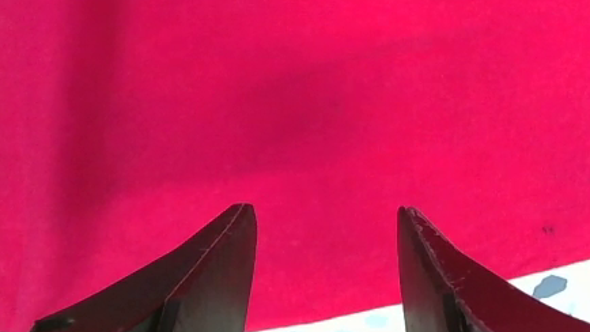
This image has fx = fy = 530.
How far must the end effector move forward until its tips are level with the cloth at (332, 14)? 71 millimeters.
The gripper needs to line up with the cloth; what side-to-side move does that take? My estimate is 1 millimeter to the right.
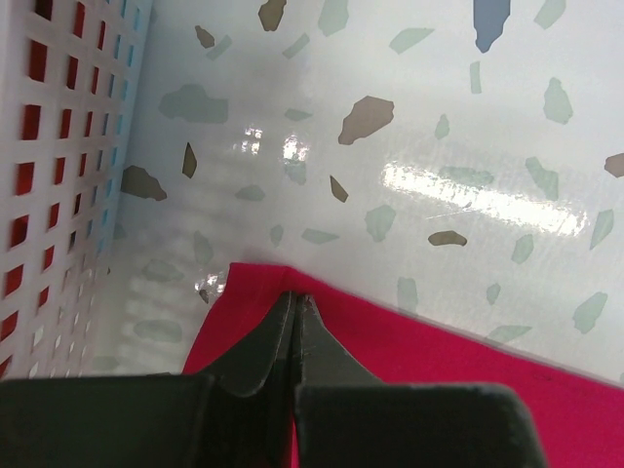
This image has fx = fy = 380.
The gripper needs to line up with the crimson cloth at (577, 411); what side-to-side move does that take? My estimate is 113 millimeters to the right.
